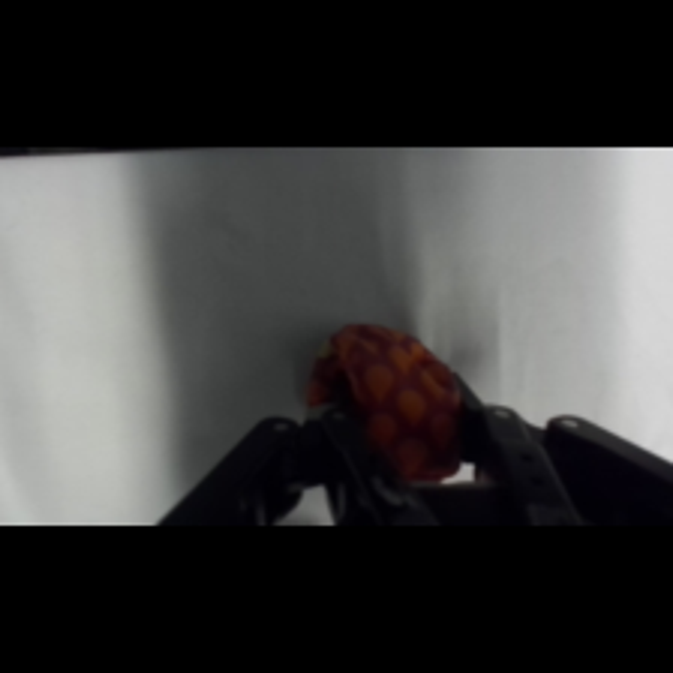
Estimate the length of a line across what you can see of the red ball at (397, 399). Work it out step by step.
Real span ≈ 6.0 cm
Endpoints: (327, 343), (458, 448)
Apparent span = sqrt((458 - 327)^2 + (448 - 343)^2) = 168 px
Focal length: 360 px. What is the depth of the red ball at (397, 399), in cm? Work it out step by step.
Depth = focal length * real span / apparent span = 360 * 6.0 / 168 = 12.9 cm
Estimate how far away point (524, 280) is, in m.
0.182
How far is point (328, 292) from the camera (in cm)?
16.6
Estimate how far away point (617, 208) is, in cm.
18.8
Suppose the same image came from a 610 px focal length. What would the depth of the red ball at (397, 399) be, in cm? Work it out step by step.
Depth = focal length * real span / apparent span = 610 * 6.0 / 168 = 21.8 cm
